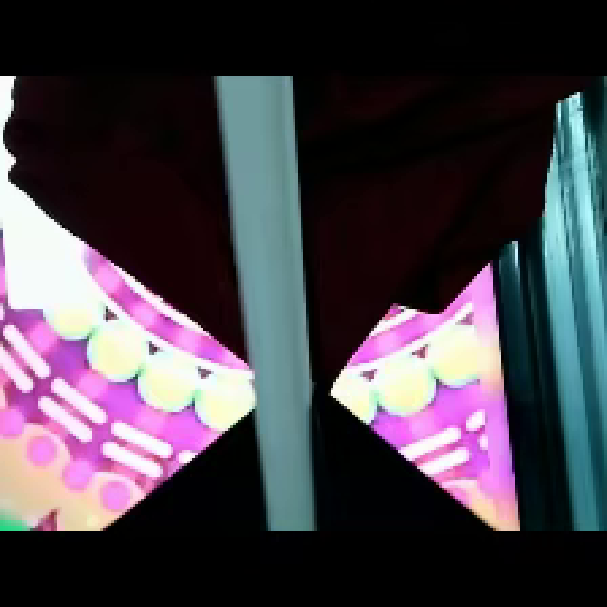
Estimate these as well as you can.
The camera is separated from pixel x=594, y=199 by 0.373 meters.
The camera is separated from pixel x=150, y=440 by 0.378 meters.
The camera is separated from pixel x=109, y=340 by 0.375 meters.
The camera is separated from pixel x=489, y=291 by 0.378 meters.
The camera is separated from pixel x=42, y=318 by 0.373 meters.
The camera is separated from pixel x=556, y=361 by 0.379 meters.
